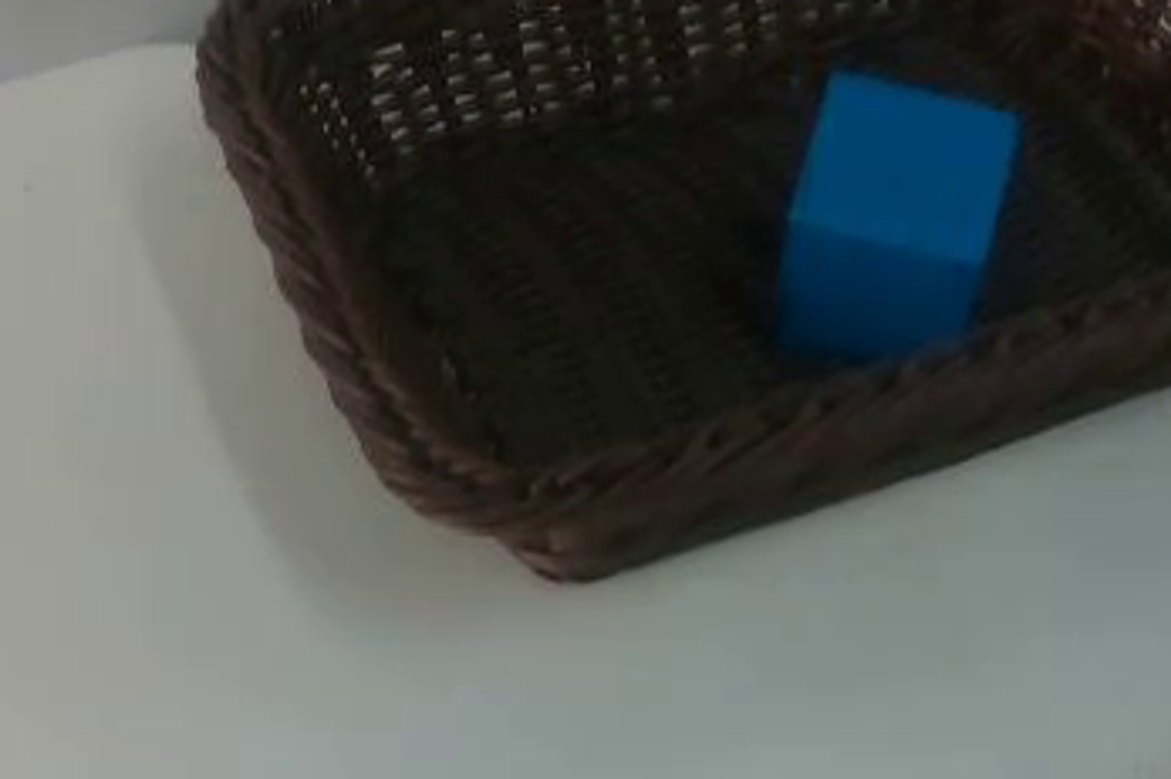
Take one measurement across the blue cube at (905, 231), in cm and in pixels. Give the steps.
Real size ~ 4.8 cm
Edges: (793, 202), (985, 253)
Apparent size = sqrt((985 - 793)**2 + (253 - 202)**2) = 199 px
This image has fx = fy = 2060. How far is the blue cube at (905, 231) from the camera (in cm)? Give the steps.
Depth = focal length * real size / apparent size = 2060 * 4.8 / 199 = 49.7 cm
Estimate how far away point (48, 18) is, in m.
0.60
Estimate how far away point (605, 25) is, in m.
0.57
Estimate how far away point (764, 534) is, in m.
0.54
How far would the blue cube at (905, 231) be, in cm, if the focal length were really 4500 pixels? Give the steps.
Depth = focal length * real size / apparent size = 4500 * 4.8 / 199 = 108.5 cm
